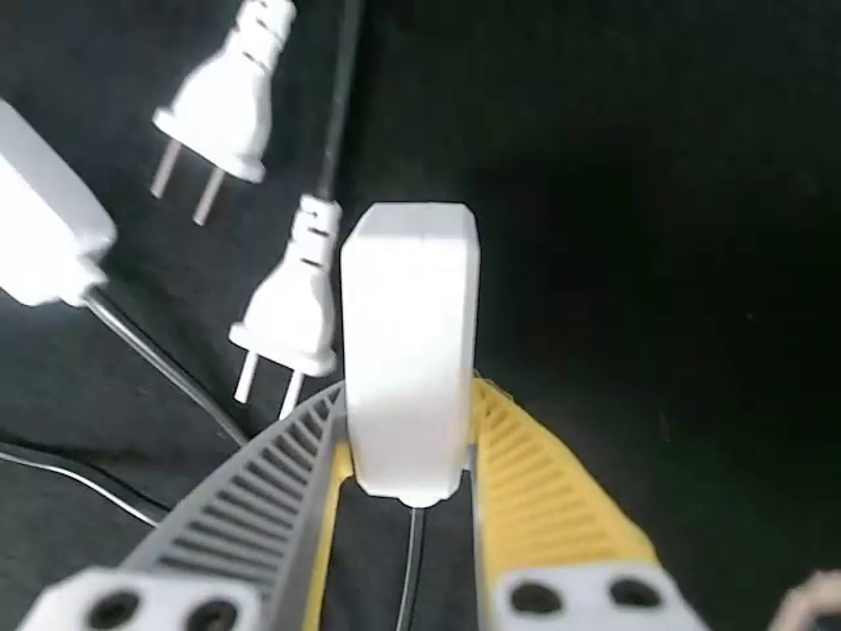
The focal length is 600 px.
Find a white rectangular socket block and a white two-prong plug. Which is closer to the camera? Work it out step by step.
White rectangular socket block: pixel (410, 255), depth ≈ 9.4 cm
White two-prong plug: pixel (217, 117), depth ≈ 14.1 cm
Compare the depths: 9.4 < 14.1
Answer: white rectangular socket block
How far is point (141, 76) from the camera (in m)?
0.15
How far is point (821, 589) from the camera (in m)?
0.13
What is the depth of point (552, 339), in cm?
13.7
